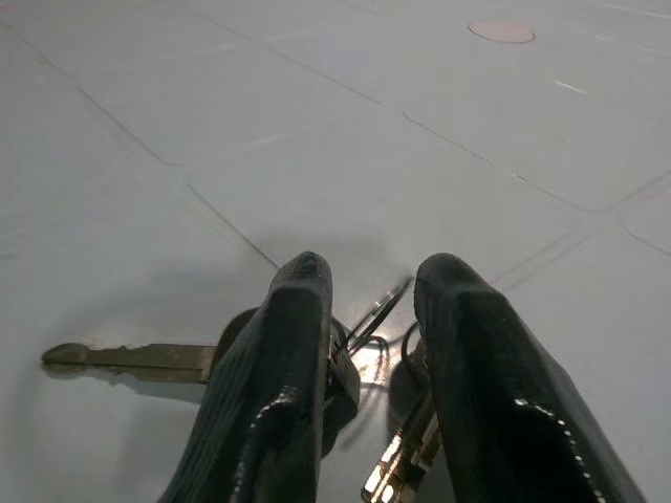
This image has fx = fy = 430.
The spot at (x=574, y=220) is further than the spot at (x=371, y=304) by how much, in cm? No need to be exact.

4

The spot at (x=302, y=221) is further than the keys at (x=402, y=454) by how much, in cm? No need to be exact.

5

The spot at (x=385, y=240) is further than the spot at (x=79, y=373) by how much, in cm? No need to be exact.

4

